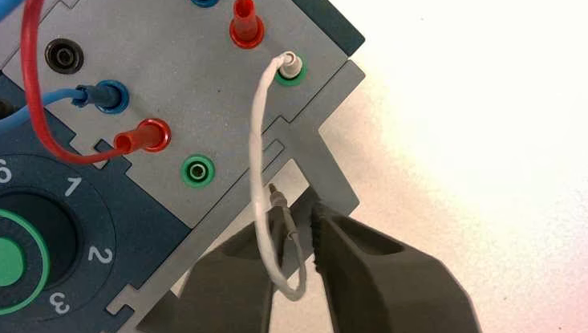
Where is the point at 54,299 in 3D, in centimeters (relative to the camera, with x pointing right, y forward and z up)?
(-10.5, 14.4, -5.8)

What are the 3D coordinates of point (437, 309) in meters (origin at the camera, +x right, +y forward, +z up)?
(0.030, 0.073, -0.030)

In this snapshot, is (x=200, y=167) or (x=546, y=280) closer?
(x=200, y=167)

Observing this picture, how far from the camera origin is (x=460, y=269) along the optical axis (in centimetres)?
26.4

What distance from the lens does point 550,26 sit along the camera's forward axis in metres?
0.238

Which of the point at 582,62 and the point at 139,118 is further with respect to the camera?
the point at 582,62

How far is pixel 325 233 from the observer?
0.114 m

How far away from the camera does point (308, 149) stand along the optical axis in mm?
146

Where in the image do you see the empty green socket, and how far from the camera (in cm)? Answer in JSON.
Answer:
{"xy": [197, 172], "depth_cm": 14.3}

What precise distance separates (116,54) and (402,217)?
0.683 feet

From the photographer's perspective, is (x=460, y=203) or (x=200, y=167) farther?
(x=460, y=203)

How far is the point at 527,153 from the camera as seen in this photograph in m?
0.253

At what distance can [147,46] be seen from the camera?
13.1 cm

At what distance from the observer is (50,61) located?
126 mm

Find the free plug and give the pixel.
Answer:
(279, 199)

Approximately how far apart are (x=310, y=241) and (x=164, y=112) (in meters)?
0.083

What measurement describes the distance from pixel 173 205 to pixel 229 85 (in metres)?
0.056

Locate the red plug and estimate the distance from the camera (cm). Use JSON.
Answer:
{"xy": [145, 136], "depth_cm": 11.9}

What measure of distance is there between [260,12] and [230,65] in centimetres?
2.4

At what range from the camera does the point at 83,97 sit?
0.343 ft

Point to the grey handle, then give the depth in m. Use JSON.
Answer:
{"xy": [347, 194], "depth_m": 0.152}
